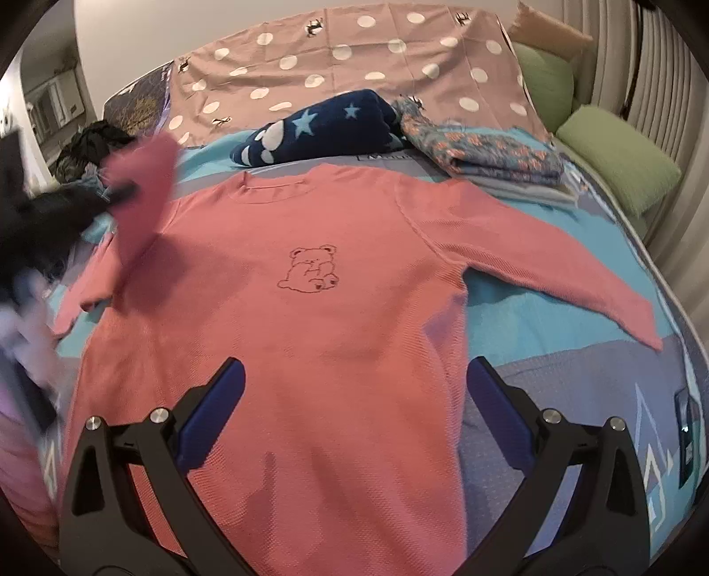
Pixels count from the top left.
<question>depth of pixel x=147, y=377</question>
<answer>15.8 centimeters</answer>
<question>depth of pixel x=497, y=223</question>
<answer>25.3 centimeters</answer>
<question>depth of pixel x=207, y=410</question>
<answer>7.3 centimeters</answer>
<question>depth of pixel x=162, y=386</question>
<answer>15.1 centimeters</answer>
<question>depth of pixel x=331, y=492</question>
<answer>11.1 centimeters</answer>
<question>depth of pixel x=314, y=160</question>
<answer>38.9 centimeters</answer>
